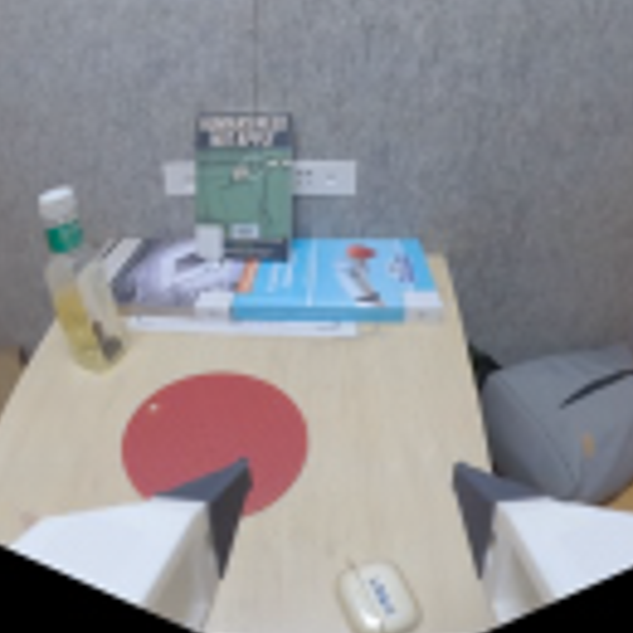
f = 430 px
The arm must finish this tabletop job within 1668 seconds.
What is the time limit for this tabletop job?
1668 seconds
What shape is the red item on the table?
Round and flat
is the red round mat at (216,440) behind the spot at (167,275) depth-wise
No
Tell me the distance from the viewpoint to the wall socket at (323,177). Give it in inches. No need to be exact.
24
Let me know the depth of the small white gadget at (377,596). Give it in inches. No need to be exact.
9
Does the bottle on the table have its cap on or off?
The bottle has its cap on.
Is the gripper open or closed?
The gripper is open.
